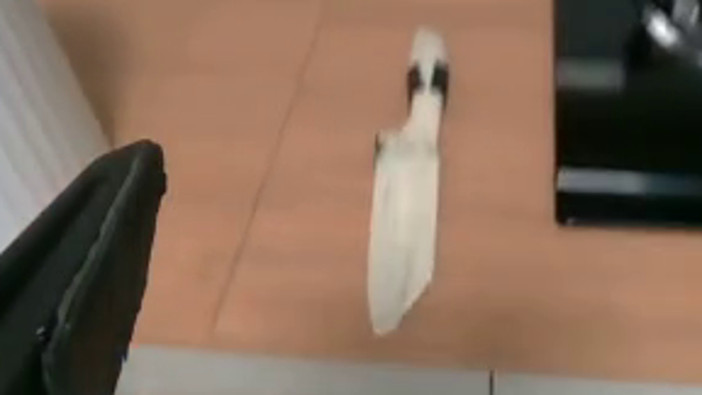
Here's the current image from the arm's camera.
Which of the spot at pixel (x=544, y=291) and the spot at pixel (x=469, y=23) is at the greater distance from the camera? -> That would be the spot at pixel (x=469, y=23).
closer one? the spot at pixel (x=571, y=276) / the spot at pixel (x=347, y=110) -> That's the spot at pixel (x=571, y=276).
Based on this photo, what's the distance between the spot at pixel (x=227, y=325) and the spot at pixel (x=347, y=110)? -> Just about 192 mm.
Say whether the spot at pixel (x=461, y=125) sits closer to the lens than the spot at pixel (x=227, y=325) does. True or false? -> false
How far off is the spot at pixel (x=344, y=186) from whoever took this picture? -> 537 mm from the camera.
